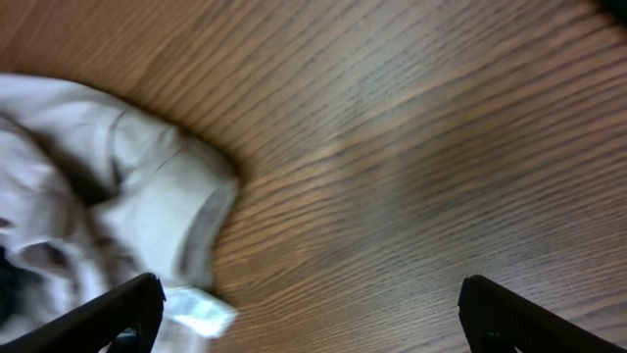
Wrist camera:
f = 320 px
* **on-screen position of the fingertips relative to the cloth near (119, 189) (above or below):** Below
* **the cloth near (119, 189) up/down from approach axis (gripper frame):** Down: 4.2 centimetres
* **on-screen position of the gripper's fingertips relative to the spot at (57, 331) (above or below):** Above
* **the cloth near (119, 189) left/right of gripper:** Left
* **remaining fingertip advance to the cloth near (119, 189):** 14.7 centimetres
